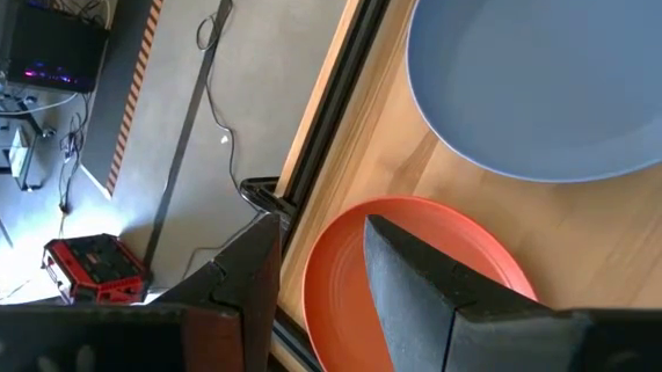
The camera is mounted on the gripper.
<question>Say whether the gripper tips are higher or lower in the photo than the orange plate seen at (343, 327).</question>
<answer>higher</answer>
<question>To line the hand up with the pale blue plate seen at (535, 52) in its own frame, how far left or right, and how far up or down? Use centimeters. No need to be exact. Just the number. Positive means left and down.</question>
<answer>[-16, -4]</answer>
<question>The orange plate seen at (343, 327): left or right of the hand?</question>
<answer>right</answer>
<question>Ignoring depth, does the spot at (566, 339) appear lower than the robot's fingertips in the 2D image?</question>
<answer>yes</answer>
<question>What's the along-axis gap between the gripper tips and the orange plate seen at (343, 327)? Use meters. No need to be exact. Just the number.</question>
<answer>0.18</answer>
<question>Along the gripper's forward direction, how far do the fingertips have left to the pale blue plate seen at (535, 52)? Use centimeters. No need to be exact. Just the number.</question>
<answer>19</answer>
